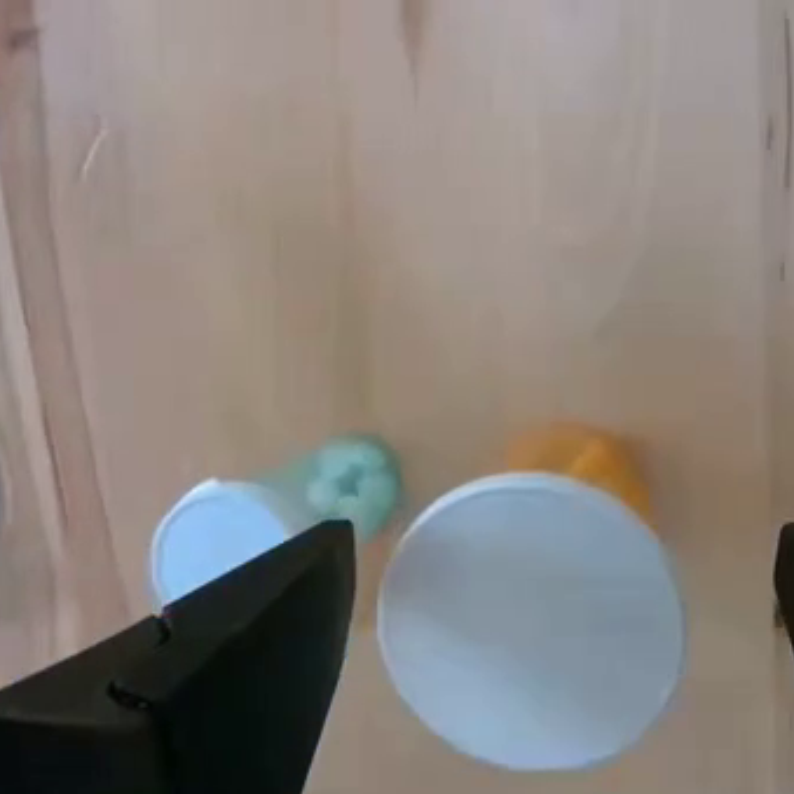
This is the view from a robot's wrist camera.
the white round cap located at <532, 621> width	44 mm
